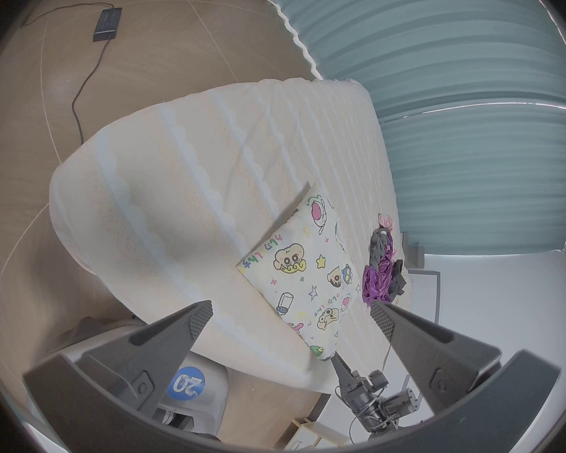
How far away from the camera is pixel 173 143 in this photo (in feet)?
0.47

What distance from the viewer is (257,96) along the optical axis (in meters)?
0.23

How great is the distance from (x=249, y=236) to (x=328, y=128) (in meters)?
0.35

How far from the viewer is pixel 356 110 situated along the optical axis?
0.60 meters

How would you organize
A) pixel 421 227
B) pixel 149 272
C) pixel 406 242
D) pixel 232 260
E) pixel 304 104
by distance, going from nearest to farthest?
pixel 149 272 → pixel 232 260 → pixel 304 104 → pixel 421 227 → pixel 406 242

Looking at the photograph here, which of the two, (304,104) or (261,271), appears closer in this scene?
(261,271)

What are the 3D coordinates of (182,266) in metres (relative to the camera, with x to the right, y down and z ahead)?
(-0.098, 0.039, 0.148)

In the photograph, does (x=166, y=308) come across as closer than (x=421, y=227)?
Yes

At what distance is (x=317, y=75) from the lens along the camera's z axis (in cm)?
121.7

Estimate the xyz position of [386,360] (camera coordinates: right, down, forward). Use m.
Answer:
(0.935, 1.246, 1.123)

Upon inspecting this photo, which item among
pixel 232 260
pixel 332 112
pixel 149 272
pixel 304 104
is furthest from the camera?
pixel 332 112

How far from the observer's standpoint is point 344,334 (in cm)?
43.1

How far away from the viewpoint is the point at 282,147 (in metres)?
0.26

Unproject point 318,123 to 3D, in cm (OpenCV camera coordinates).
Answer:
(8.1, -24.4, 35.0)

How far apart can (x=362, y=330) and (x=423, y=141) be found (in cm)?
155.5

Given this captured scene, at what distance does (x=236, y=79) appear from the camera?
643 mm

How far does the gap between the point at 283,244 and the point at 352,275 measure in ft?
0.80

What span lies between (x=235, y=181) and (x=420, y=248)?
247.8cm

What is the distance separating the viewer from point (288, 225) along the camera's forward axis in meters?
0.22

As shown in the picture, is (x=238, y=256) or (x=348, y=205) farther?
(x=348, y=205)

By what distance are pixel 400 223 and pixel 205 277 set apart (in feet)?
7.21

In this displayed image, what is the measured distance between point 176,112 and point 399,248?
1717mm

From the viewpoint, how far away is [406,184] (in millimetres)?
1425
